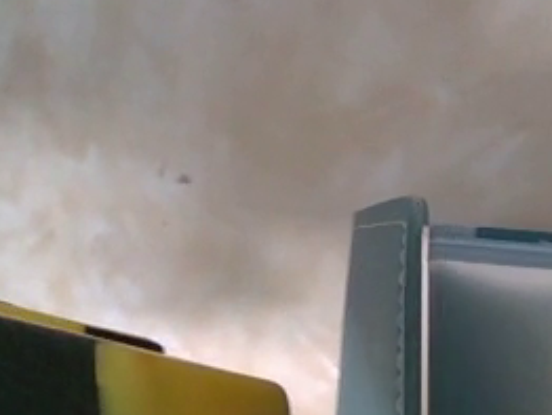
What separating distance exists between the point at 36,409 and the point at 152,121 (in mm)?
181

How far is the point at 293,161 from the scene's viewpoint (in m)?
0.21

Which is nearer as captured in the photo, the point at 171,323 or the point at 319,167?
the point at 319,167

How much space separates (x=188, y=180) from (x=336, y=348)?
2.74 inches

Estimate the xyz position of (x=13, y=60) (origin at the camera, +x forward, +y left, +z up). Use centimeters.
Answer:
(30.7, 8.8, 5.0)

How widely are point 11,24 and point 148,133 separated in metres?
0.09

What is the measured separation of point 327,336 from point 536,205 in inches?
2.43

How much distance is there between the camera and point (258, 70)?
22.5 cm

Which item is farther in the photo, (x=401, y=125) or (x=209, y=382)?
(x=401, y=125)

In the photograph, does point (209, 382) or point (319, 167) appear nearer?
point (209, 382)

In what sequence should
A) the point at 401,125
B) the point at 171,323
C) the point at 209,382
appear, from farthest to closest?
1. the point at 171,323
2. the point at 401,125
3. the point at 209,382

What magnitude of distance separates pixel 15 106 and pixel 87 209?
0.187 ft

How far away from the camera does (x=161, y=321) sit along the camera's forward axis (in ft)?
0.79

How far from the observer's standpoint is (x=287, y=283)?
210 mm

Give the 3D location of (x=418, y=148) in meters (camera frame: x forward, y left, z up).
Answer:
(0.187, -0.032, 0.013)

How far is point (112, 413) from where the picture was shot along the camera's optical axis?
0.08m

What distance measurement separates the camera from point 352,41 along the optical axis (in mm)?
203

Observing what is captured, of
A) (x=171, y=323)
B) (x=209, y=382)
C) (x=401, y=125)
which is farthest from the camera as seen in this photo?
(x=171, y=323)

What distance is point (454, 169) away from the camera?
0.588 ft

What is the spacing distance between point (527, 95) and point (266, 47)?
7.9 cm

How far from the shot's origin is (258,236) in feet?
0.72

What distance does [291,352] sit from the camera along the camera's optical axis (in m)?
0.21

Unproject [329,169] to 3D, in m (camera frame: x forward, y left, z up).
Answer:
(0.204, -0.013, 0.009)
